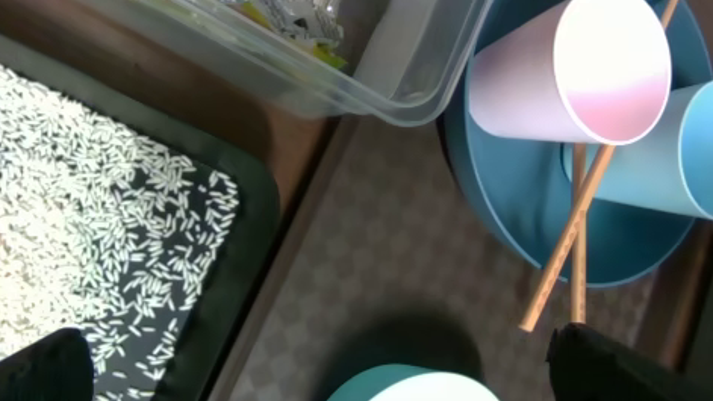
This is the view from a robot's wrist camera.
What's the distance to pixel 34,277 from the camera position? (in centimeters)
21.1 centimeters

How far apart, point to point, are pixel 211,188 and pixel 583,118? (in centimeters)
19.9 centimeters

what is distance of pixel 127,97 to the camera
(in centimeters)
22.5 centimeters

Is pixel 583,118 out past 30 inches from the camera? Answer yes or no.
no

